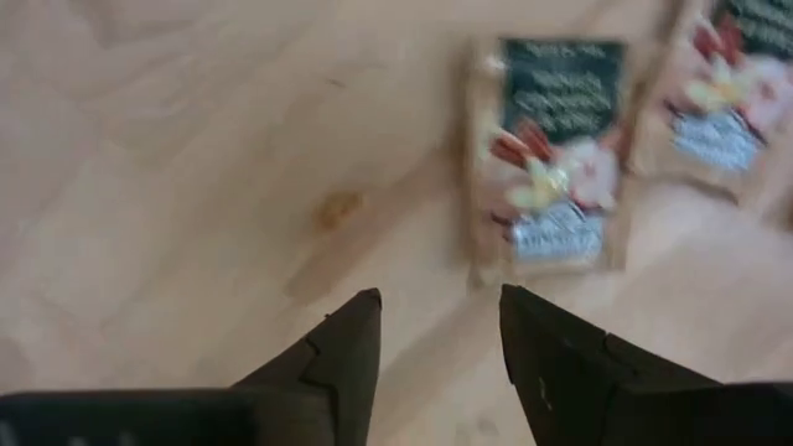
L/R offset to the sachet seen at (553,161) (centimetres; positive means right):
4.1
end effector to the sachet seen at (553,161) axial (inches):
1.5
